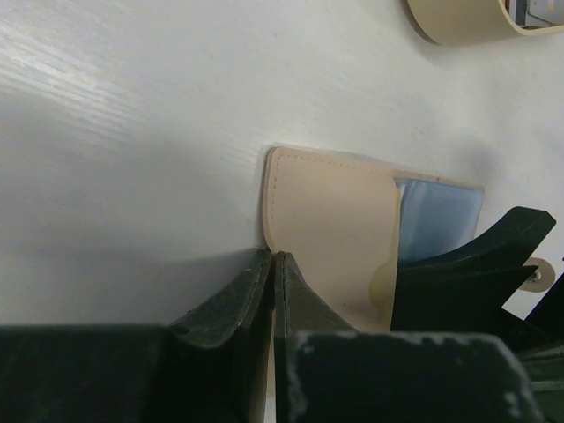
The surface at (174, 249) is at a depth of 5.2 inches.
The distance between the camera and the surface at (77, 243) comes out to 4.5 inches.
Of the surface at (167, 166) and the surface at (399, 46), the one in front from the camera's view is the surface at (167, 166).
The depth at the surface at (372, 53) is 6.7 inches.
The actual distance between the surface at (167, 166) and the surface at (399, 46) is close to 4.9 inches.
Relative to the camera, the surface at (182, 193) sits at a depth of 5.1 inches.
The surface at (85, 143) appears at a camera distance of 4.4 inches.
